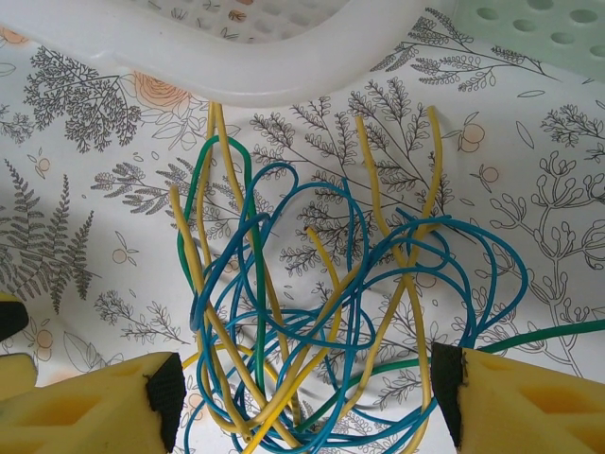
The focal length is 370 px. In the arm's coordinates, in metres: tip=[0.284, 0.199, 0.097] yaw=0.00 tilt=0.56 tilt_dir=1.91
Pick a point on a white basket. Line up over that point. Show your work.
White basket: pixel (309, 46)
Spot straight below the gripper: (340, 320)
Error right in the image ≈ 0.005 m (measured in the arm's xy plane; from this camera angle, the point appears left of the landing spot)
Error up in the image ≈ 0.071 m
Image right, in the arm's axes = (cos(yaw), sin(yaw)) = (cos(0.00), sin(0.00)) = (1.000, 0.000)
Image up, in the arm's axes = (-sin(yaw), cos(yaw)) = (0.000, 1.000)
Move = error right × image right + error up × image up = 0.005 × (1.000, 0.000) + 0.071 × (0.000, 1.000) = (0.005, 0.071) m
Goal = tip + move = (0.284, 0.199) + (0.005, 0.071) = (0.289, 0.270) m
Distance to move = √(0.005² + 0.071²) = 0.071 m
Lined up before the move (within 0.02 m)? 0.071 ≥ 0.02, so no
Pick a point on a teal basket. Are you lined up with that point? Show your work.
Teal basket: pixel (555, 32)
Spot straight below the gripper: (340, 320)
Error right in the image ≈ 0.086 m
Error up in the image ≈ 0.111 m
Image right, in the arm's axes = (cos(yaw), sin(yaw)) = (cos(0.00), sin(0.00)) = (1.000, 0.000)
Image up, in the arm's axes = (-sin(yaw), cos(yaw)) = (0.000, 1.000)
Move = error right × image right + error up × image up = 0.086 × (1.000, 0.000) + 0.111 × (0.000, 1.000) = (0.086, 0.111) m
Goal = tip + move = (0.284, 0.199) + (0.086, 0.111) = (0.370, 0.310) m
Distance to move = √(0.086² + 0.111²) = 0.140 m
Lined up (within 0.02 m)? 0.140 ≥ 0.02, so no
